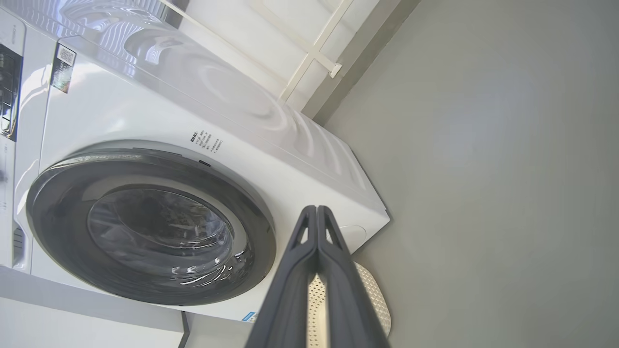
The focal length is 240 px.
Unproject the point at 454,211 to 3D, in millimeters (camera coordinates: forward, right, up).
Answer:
(462, 287, -77)

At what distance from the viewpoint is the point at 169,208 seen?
0.566 metres

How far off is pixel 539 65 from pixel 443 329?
0.523 m

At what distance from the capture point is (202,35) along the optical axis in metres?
0.972

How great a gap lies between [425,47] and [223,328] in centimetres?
141.1

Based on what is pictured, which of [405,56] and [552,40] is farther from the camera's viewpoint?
[405,56]

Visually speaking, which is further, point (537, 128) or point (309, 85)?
point (309, 85)

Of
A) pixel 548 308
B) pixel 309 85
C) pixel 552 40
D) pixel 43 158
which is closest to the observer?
pixel 548 308

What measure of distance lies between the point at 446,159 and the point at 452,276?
9.73 inches

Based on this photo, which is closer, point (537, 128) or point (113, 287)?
point (537, 128)

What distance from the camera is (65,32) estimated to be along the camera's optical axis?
0.980ft

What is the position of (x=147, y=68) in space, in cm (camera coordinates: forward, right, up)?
(36.2, -25.3, 16.3)

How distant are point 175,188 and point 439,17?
0.928m

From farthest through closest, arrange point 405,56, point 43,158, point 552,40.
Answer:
point 405,56
point 552,40
point 43,158

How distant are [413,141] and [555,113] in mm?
288

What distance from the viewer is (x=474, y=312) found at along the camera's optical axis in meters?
0.365

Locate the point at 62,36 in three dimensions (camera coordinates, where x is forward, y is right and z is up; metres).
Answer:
(0.288, -0.322, 0.179)

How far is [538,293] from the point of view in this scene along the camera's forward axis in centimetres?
31.1

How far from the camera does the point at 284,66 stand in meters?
1.074

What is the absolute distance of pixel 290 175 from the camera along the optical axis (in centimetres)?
44.6

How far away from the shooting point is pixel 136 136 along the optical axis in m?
0.366

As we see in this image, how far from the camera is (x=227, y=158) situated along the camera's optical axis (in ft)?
1.338

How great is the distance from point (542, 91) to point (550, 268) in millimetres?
314
